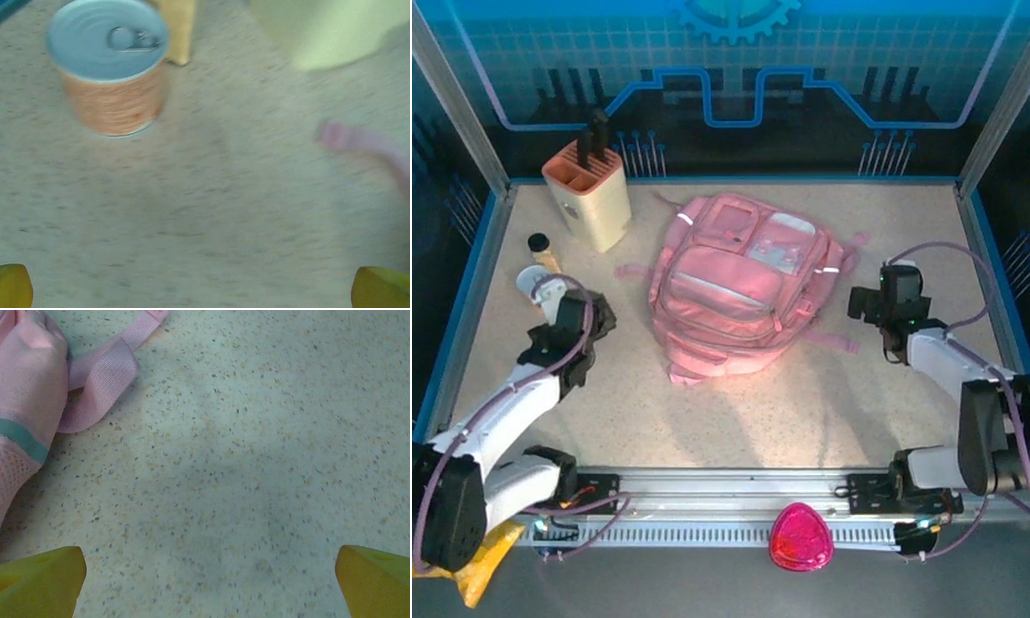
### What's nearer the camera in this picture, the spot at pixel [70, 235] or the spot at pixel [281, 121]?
Closer: the spot at pixel [70, 235]

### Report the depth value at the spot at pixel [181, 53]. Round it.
10 inches or so.

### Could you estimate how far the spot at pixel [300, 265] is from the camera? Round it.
About 8 inches from the camera.

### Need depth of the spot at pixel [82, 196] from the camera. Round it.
I'd estimate 8 inches.

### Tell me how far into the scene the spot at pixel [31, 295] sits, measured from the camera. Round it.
4 inches, roughly.

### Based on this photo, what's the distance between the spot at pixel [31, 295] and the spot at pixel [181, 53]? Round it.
8 inches or so.

